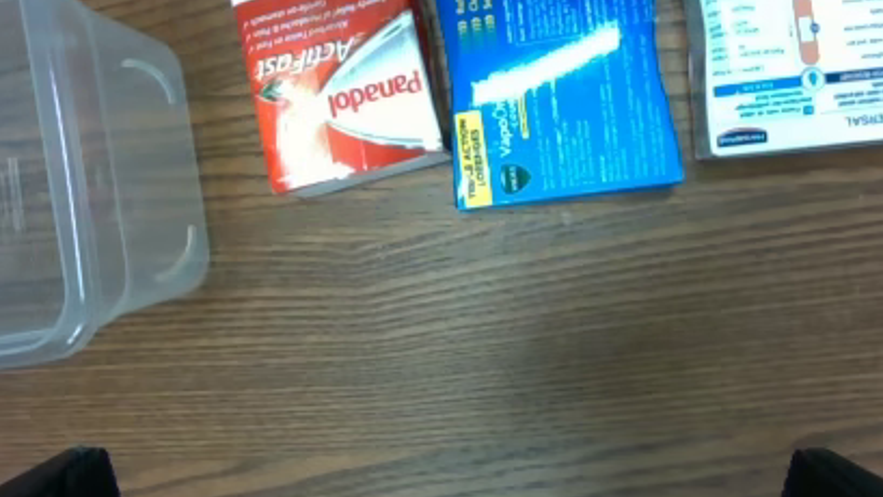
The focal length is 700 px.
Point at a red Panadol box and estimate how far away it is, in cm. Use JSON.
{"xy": [327, 11], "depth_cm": 26.6}
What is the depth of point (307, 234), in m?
0.303
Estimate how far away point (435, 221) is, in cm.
29.2
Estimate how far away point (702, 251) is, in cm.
27.2
